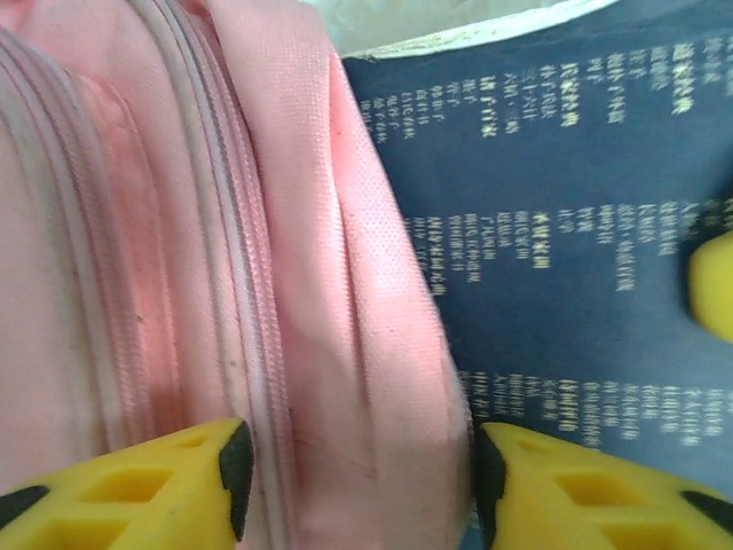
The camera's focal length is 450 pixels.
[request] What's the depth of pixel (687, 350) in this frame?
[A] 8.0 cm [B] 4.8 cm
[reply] [A] 8.0 cm
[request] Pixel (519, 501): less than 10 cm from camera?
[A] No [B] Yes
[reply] [B] Yes
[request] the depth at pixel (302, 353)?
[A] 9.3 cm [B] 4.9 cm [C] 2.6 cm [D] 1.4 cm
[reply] [A] 9.3 cm
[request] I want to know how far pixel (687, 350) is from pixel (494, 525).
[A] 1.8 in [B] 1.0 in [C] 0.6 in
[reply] [A] 1.8 in
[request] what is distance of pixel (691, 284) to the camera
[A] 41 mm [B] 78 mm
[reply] [B] 78 mm
